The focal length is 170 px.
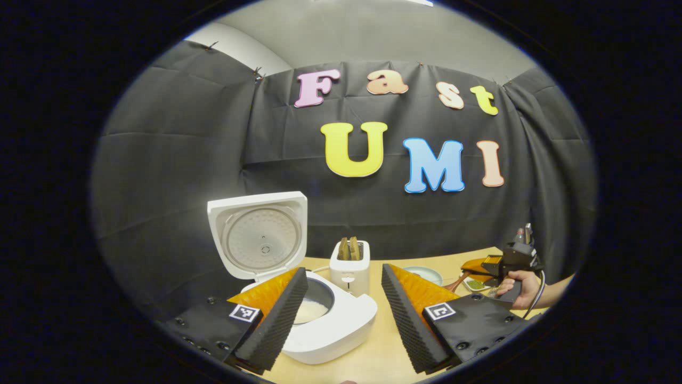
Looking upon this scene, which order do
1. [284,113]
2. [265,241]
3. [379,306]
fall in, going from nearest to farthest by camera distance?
[265,241]
[379,306]
[284,113]

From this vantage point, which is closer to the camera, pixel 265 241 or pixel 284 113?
pixel 265 241

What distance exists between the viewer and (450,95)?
2.337 ft

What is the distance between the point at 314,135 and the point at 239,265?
783 mm

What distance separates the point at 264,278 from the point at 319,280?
161 mm

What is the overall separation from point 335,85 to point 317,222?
92.7 centimetres

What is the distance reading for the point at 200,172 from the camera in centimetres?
62.3

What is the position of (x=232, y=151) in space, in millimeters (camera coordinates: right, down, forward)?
(-635, -288, 812)

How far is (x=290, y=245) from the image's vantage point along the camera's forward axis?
0.451 metres

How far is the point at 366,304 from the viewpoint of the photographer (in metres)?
0.287

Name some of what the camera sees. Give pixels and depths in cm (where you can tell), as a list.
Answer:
- white toaster (349, 269): 48.9 cm
- white rice cooker (341, 325)

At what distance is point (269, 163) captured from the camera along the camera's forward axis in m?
0.896

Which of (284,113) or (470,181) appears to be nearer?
(470,181)

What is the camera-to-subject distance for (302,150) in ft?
2.876

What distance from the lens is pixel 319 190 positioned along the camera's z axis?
88.3 centimetres

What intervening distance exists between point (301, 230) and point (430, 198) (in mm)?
674

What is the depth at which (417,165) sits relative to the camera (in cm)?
80.3

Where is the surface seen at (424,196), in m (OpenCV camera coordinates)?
(0.428, 0.006, 0.808)
